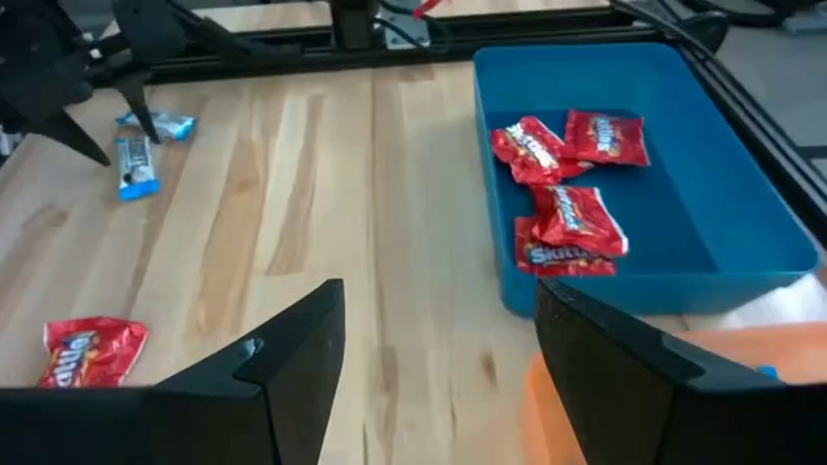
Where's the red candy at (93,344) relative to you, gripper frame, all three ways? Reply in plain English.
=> Approximately 0.222 m to the left, 0.113 m down and 0.136 m forward.
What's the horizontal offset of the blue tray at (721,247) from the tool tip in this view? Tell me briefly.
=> 0.224 m to the right, approximately.
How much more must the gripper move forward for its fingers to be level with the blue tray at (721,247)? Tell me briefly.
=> 0.195 m forward.
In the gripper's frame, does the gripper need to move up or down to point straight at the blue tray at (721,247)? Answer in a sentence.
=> For pointing at the blue tray at (721,247), the required vertical shift in the gripper frame is down.
